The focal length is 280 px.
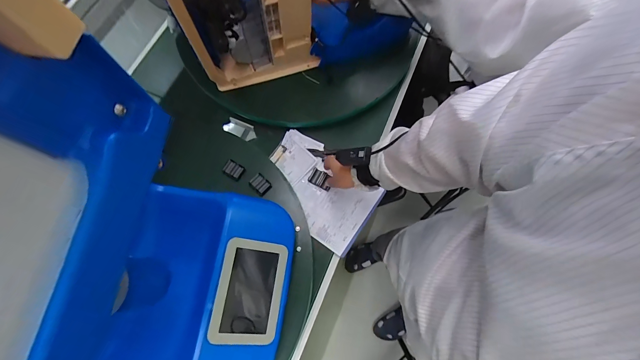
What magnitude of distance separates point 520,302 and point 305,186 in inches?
21.65

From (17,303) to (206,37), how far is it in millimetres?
643

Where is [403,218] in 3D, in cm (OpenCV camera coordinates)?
(38.3, 17.7, 128.8)

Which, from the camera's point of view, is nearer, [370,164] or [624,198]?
[624,198]

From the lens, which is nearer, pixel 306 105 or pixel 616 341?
pixel 616 341

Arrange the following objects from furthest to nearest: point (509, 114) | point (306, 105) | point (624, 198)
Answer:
1. point (306, 105)
2. point (509, 114)
3. point (624, 198)

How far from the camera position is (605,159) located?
170mm

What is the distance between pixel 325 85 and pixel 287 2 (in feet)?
0.76

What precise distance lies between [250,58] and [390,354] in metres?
1.21

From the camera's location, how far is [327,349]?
1.17m

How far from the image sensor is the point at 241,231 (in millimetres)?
603

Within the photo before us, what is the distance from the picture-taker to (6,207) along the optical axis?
13.3cm

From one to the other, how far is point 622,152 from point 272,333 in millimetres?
557

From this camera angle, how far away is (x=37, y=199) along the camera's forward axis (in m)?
0.15

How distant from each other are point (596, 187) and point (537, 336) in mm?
118

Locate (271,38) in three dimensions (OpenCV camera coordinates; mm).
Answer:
(-113, -330, 657)

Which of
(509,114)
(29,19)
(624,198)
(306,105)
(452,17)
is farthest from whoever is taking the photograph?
(306,105)

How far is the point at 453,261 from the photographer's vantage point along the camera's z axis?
14.67 inches

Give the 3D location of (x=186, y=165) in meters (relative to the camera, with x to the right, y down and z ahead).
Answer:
(-0.321, -0.036, 0.681)

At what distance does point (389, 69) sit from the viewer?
84.9 centimetres

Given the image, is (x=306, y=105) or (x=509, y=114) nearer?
(x=509, y=114)

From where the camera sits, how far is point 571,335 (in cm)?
19.4

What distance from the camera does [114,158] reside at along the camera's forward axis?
7.31 inches
